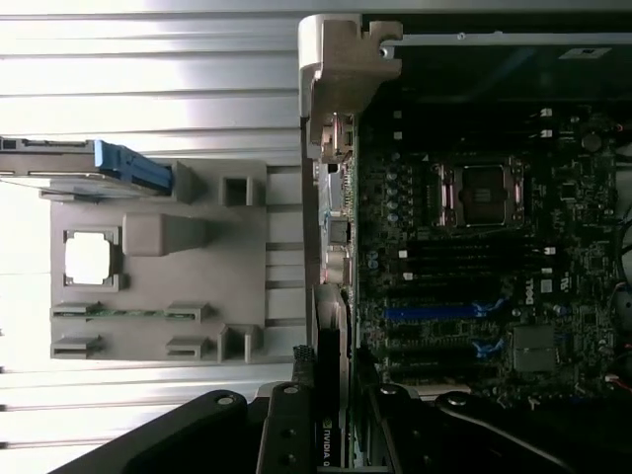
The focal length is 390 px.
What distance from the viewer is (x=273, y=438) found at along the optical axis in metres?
0.08

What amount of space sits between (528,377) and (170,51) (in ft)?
1.65

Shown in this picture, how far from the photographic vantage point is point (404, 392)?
0.11 metres

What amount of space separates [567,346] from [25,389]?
0.57 m

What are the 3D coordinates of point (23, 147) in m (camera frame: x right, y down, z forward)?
(-0.185, -0.060, 0.244)

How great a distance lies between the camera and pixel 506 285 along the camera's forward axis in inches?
15.53

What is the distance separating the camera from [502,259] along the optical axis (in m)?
0.39

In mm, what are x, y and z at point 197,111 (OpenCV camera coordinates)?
(-121, -135, 401)

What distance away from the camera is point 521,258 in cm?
39.1

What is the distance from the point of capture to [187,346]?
1.237 ft

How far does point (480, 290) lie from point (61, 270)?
0.42 m

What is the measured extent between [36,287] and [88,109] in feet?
0.64

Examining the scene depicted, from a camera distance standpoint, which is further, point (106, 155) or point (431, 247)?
point (431, 247)

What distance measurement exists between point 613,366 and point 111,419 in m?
0.53

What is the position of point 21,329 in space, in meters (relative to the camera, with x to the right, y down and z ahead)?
(-0.308, 0.092, 0.403)

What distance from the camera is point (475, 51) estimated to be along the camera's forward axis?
253 mm

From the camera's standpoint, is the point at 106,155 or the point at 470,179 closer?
the point at 106,155

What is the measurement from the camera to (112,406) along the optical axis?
406mm

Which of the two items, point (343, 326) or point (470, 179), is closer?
point (343, 326)

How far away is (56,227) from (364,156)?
0.32 m

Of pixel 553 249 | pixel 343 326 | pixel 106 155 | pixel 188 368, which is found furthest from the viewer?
pixel 188 368

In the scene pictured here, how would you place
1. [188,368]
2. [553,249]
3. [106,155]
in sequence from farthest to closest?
[188,368], [553,249], [106,155]

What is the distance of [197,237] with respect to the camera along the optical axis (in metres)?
0.37
